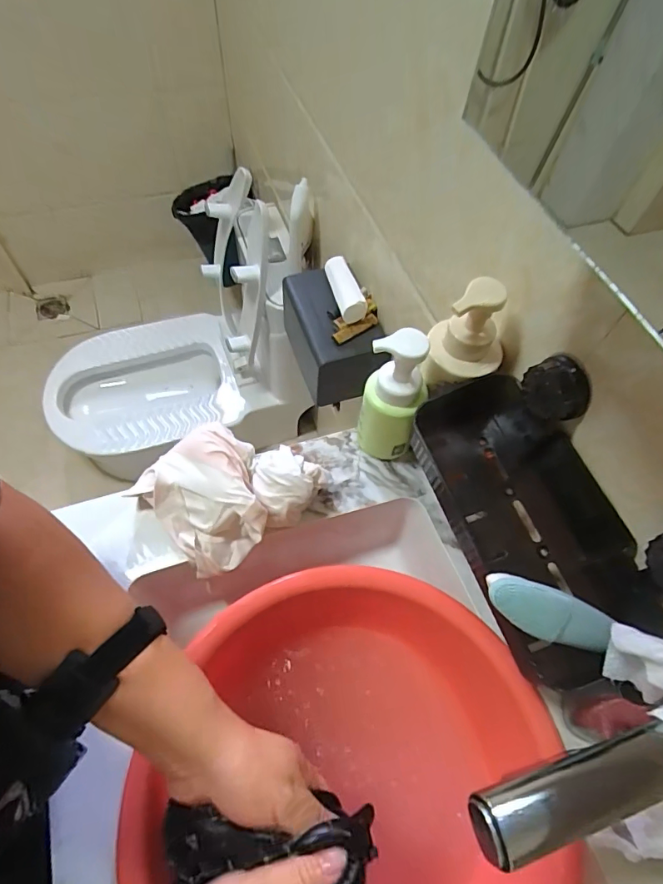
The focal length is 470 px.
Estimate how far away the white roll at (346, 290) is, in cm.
73.2
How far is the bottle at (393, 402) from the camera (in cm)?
47.6
